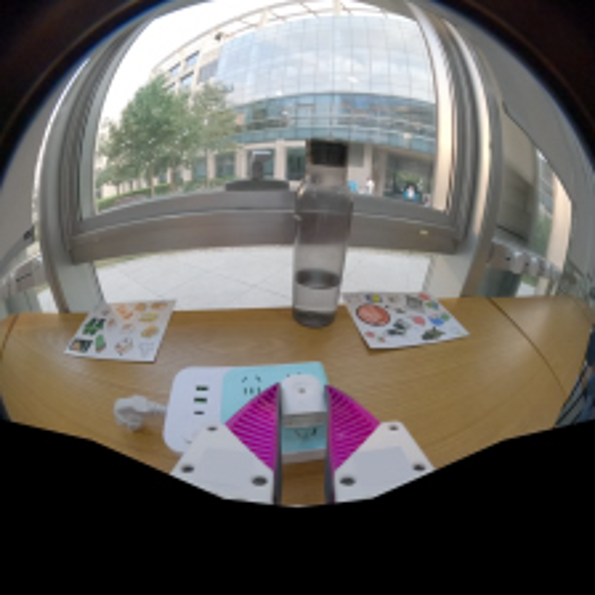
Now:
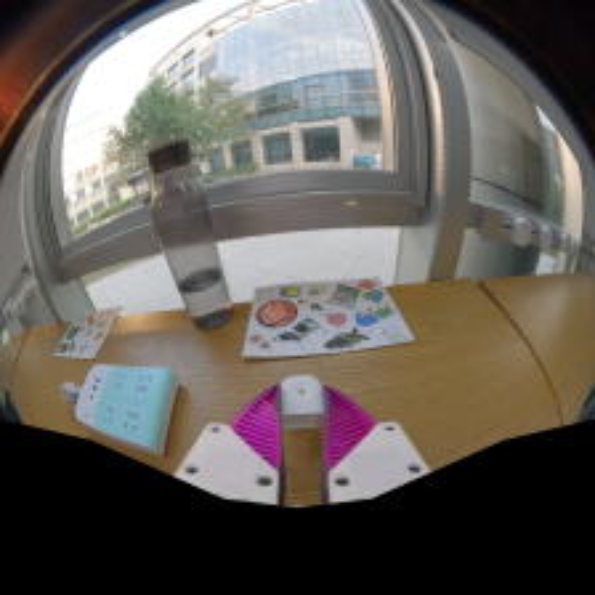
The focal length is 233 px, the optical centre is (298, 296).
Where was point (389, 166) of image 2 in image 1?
[438, 204]
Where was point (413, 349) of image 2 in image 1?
[471, 340]
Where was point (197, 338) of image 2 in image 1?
[309, 335]
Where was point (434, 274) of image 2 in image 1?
[464, 293]
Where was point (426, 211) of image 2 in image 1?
[462, 243]
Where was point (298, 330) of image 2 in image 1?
[398, 328]
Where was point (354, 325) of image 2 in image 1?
[432, 325]
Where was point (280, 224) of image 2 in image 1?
[365, 239]
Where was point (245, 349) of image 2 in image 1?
[367, 343]
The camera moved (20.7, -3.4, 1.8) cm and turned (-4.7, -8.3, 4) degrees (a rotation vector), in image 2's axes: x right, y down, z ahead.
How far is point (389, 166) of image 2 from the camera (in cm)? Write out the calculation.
In image 1: (438, 204)
Lens distortion: too large to triangulate
Depth: about 33.9 cm
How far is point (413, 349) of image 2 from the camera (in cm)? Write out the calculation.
In image 1: (471, 340)
Lens distortion: too large to triangulate
Depth: about 25.3 cm
